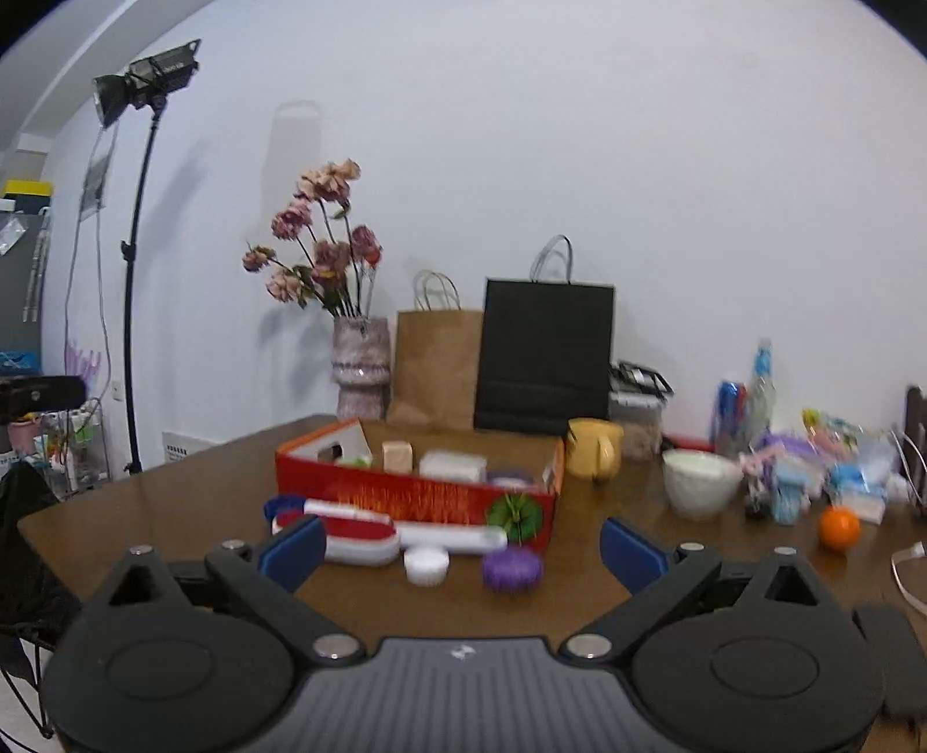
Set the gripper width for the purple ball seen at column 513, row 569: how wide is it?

5.5 centimetres.

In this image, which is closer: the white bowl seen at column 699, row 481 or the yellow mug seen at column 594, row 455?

The white bowl.

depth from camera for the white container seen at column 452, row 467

58.8 centimetres.

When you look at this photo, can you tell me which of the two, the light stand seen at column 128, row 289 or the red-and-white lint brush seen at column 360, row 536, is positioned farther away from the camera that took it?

The light stand.

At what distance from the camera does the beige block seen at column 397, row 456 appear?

64.6 centimetres.

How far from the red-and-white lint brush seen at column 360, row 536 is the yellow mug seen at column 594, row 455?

41.4 centimetres.

